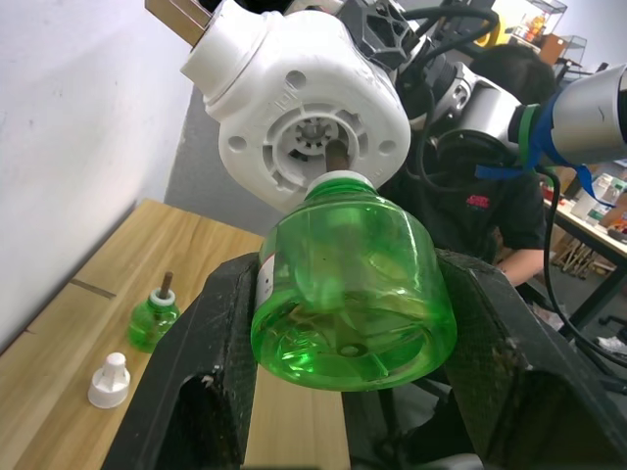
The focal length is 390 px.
Applying a synthetic depth-of-field filter focused right near the lens, which would lose more detail, the heater or the bottle at [344, 293]?

The heater

If the image were displayed upside down on a monitor, which of the bottle at [344, 293] or the heater would a viewer see further down the screen?

The heater

Suppose a cable pulls the heater and the bottle at [344, 293] toward the lens at the same speed. Does the heater arrive first?

No

